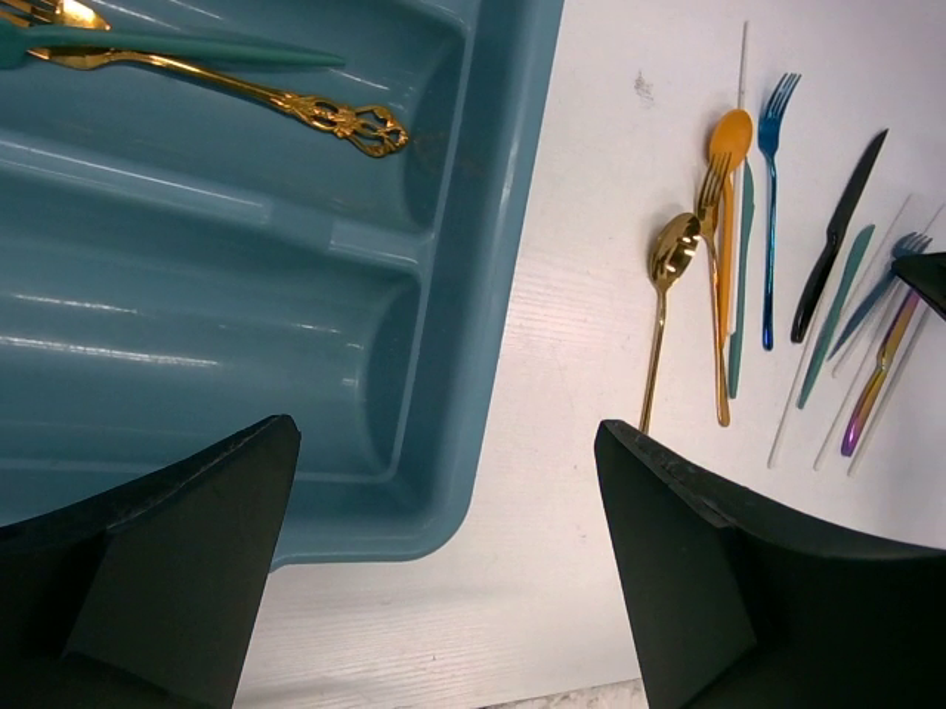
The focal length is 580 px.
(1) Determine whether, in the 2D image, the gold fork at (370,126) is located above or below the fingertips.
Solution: Above.
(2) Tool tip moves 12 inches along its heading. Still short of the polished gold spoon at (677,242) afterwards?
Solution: No.
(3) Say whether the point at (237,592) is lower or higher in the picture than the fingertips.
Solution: Lower.
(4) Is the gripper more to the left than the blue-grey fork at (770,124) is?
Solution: Yes.
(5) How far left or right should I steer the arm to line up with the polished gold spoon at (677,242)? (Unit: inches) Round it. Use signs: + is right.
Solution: 6
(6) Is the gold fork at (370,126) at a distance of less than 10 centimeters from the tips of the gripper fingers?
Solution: No.
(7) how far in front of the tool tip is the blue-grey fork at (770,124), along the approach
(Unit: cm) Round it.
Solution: 35
